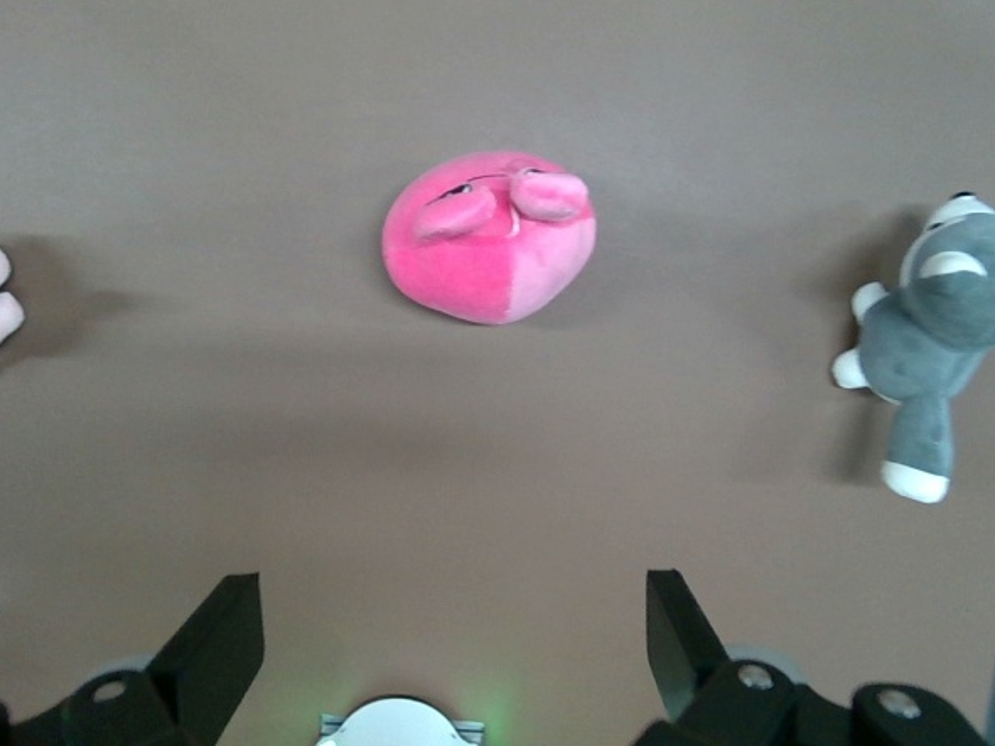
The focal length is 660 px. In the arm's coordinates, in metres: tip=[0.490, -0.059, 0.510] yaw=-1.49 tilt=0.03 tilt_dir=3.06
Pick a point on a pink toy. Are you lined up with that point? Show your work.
Pink toy: at (488, 235)
Spot straight below the gripper: (485, 329)
Gap right in the picture ≈ 0.006 m
Gap up in the picture ≈ 0.093 m
Picture right, in the arm's axes = (cos(yaw), sin(yaw)) = (cos(-1.49), sin(-1.49)) = (0.081, -0.997)
Picture up, in the arm's axes = (-sin(yaw), cos(yaw)) = (0.997, 0.081)
Move = gap right × picture right + gap up × picture up = 0.006 × (0.081, -0.997) + 0.093 × (0.997, 0.081) = (0.093, 0.002) m
Target = tip + move = (0.490, -0.059) + (0.093, 0.002) = (0.583, -0.057) m
Distance to move = √(0.093² + 0.002²) = 0.093 m
Lined up (within 0.02 m)? 0.093 ≥ 0.02, so no
